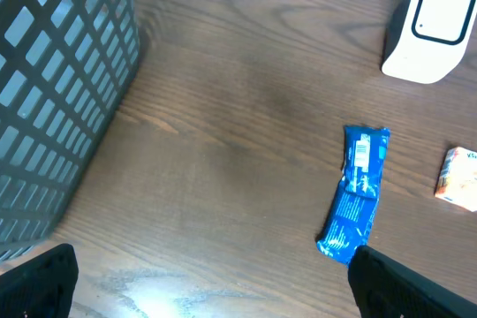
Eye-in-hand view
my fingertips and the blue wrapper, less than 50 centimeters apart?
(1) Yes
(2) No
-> 1
